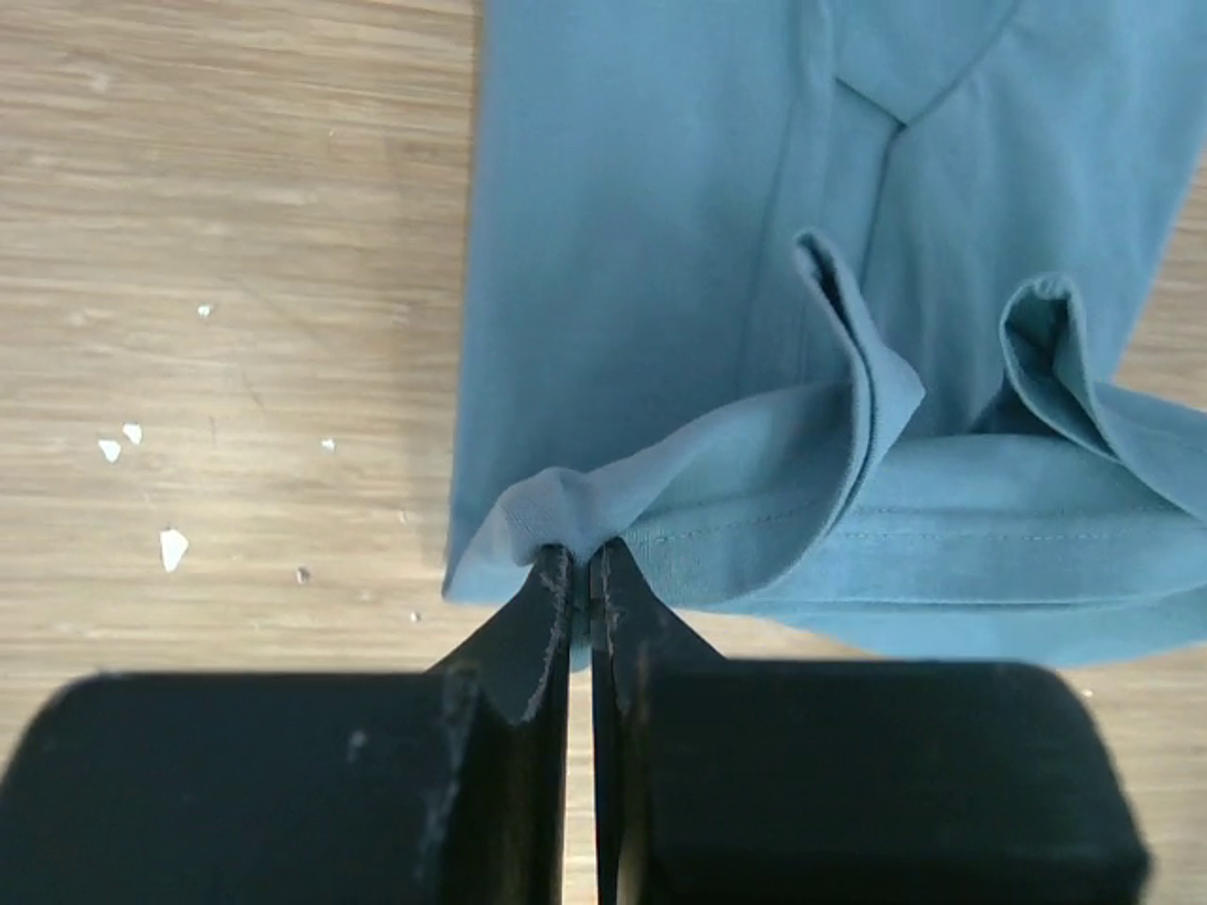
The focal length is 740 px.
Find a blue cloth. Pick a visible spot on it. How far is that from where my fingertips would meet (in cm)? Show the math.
Where the fingertips would meet: pixel (588, 547), depth ≈ 14.9 cm
Blue cloth: pixel (730, 249), depth ≈ 25.8 cm
Ahead = object depth - fingertip depth = 25.8 - 14.9 = 10.9 cm
Right of the fingertips ≈ 4.7 cm
Down from the fingertips ≈ -9.0 cm
Total distance = √(ahead² + right² + down²) = √(10.9² + 4.7² + (-9.0)²) = 14.9 cm
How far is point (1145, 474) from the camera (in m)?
0.20
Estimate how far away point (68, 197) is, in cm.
23.1
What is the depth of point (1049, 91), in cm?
25.2
